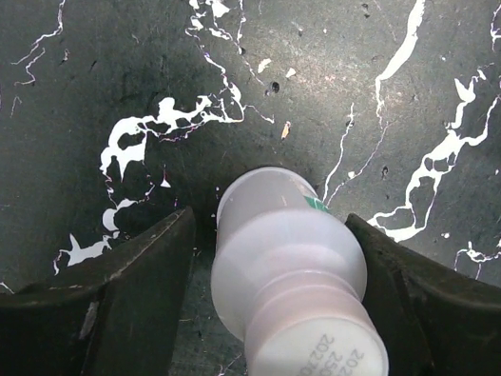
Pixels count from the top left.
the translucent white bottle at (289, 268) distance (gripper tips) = 2.4 inches
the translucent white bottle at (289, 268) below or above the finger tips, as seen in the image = below
